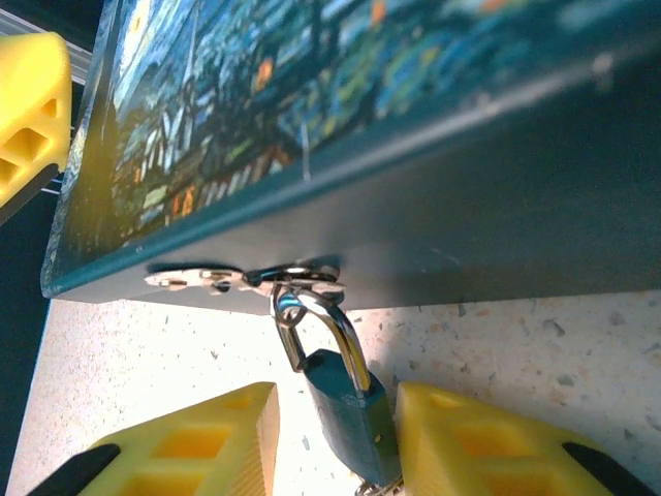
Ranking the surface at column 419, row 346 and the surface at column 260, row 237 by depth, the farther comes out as the surface at column 419, row 346.
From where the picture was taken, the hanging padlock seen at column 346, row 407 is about 86mm away.
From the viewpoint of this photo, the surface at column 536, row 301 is 88mm away.
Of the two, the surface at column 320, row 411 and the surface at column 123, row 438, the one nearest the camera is the surface at column 123, row 438.
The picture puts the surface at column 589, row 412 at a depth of 76mm.
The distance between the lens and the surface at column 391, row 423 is 89mm.
